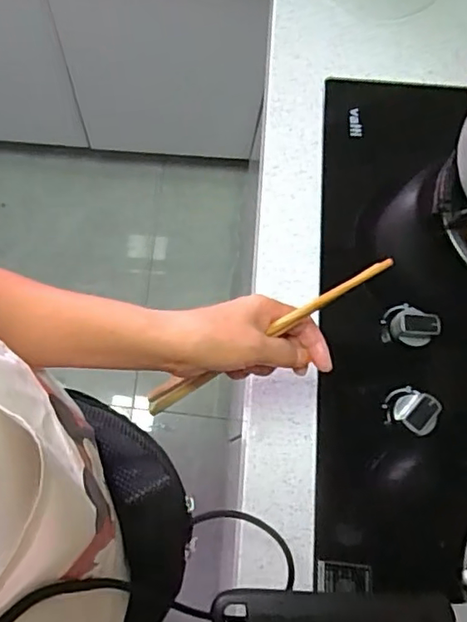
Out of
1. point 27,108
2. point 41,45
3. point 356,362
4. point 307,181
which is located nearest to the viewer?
point 307,181

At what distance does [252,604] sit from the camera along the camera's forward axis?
0.394 metres

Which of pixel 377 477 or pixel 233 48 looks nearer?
pixel 377 477

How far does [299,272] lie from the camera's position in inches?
26.46

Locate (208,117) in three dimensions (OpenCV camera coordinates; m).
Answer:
(-0.064, -0.470, 1.315)

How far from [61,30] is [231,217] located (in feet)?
2.331

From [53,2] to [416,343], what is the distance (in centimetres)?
87.1

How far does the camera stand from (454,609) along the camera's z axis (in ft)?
1.404

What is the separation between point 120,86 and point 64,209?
0.482m

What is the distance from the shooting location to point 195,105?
1.280m

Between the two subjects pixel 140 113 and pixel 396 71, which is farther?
pixel 140 113

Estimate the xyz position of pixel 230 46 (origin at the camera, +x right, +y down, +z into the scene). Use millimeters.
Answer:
(-8, -534, 1091)

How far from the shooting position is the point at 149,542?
0.479 meters

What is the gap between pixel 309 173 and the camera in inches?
27.18

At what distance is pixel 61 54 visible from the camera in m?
1.108

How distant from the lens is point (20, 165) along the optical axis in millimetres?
1531

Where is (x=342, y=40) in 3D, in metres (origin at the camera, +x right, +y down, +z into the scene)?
(0.144, -0.365, 0.747)

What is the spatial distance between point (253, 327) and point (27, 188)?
1.324 metres

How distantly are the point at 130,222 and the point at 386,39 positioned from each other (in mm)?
992

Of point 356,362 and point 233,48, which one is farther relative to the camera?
point 233,48

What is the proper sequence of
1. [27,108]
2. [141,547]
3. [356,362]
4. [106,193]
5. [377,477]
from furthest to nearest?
1. [106,193]
2. [27,108]
3. [356,362]
4. [377,477]
5. [141,547]

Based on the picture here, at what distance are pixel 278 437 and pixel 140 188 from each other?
114.4 cm

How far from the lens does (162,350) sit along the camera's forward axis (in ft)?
1.319
